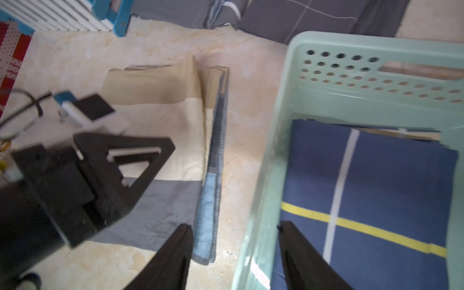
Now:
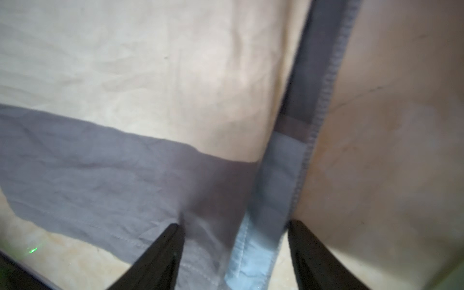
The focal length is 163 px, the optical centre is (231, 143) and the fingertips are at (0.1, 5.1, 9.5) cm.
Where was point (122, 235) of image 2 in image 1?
[145, 232]
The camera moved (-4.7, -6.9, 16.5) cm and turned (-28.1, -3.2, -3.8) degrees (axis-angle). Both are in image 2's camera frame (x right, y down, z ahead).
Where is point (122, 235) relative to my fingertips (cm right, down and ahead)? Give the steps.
Match in image 1: (145, 232)
Lens distortion: small, but non-square pixels can throw off triangulation
Depth ≈ 11.2 cm
Right of the camera ≈ -7.6 cm
Down from the camera ≈ 5.9 cm
From the fingertips = (right, down, depth) - fingertips = (-7.6, 5.9, 11.2) - (0.1, 5.1, 9.5) = (-7.7, 0.8, 1.7) cm
Between the fingers? no
